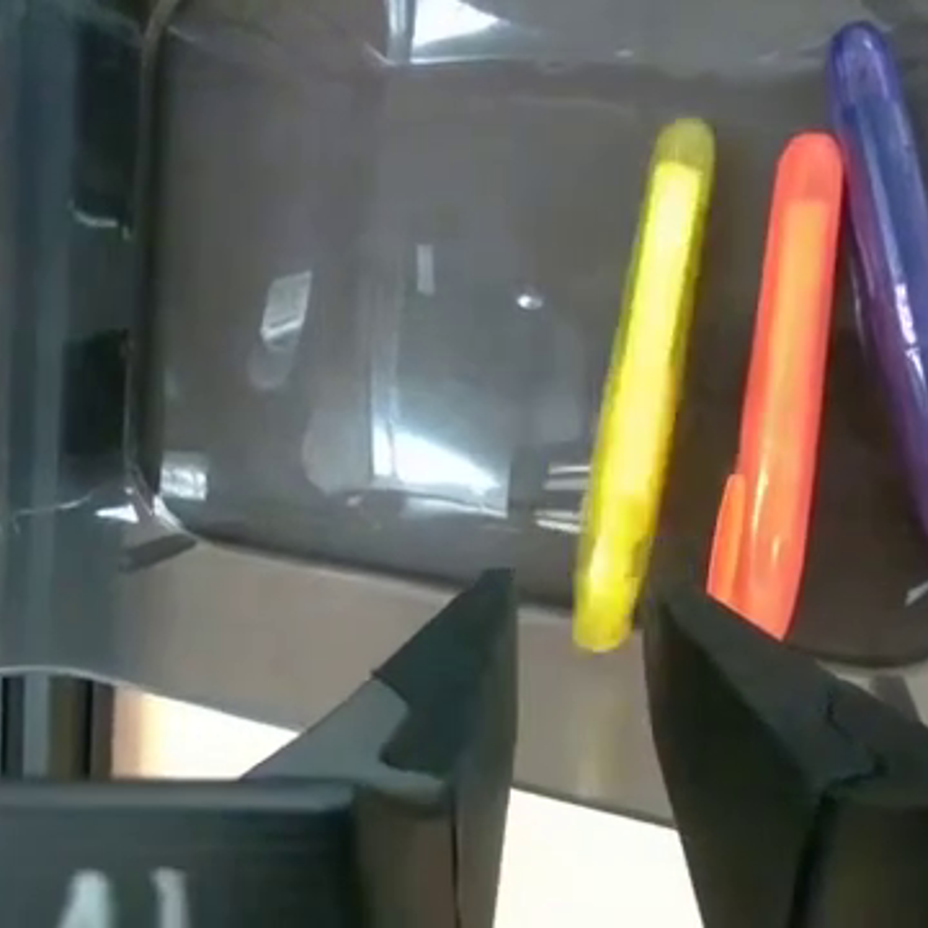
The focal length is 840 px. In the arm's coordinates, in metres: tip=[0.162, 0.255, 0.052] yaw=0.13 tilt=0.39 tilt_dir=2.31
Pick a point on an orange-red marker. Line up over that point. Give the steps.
Orange-red marker: at (759, 542)
Going straight down, the gripper lands at: (622, 577)
Gap right in the picture ≈ 0.023 m
Gap up in the picture ≈ 0.006 m
Picture right, in the arm's axes = (cos(yaw), sin(yaw)) = (cos(0.13), sin(0.13)) = (0.992, 0.130)
Picture up, in the arm's axes = (-sin(yaw), cos(yaw)) = (-0.130, 0.992)
Move = gap right × picture right + gap up × picture up = 0.023 × (0.992, 0.130) + 0.006 × (-0.130, 0.992) = (0.022, 0.009) m
Target = tip + move = (0.162, 0.255) + (0.022, 0.009) = (0.184, 0.264) m
Length of the move = √(0.022² + 0.009²) = 0.024 m
Lined up to begin with (within 0.02 m)? 0.024 ≥ 0.02, so no
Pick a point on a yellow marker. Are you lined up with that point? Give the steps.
Yellow marker: at (650, 344)
Going straight down, the gripper lands at: (622, 577)
Gap right in the picture ≈ 0.005 m
Gap up in the picture ≈ 0.039 m
Picture right, in the arm's axes = (cos(yaw), sin(yaw)) = (cos(0.13), sin(0.13)) = (0.992, 0.130)
Picture up, in the arm's axes = (-sin(yaw), cos(yaw)) = (-0.130, 0.992)
Move = gap right × picture right + gap up × picture up = 0.005 × (0.992, 0.130) + 0.039 × (-0.130, 0.992) = (0.000, 0.039) m
Target = tip + move = (0.162, 0.255) + (0.000, 0.039) = (0.162, 0.294) m
Length of the move = √(0.000² + 0.039²) = 0.039 m
Lined up (within 0.02 m)? 0.039 ≥ 0.02, so no
